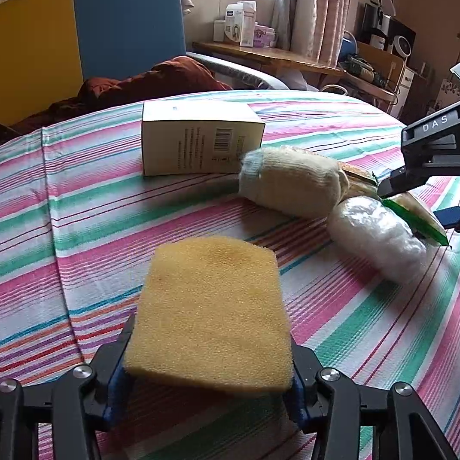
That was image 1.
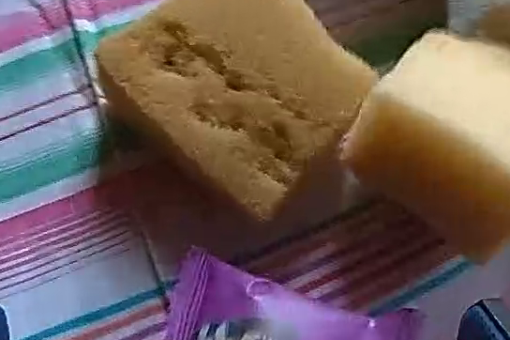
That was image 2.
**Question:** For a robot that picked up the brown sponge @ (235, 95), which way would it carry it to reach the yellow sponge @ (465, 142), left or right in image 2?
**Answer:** right

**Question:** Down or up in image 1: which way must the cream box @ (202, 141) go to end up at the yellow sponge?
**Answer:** down

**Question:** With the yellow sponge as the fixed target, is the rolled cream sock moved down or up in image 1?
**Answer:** down

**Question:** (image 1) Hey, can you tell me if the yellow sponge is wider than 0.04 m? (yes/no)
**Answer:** yes

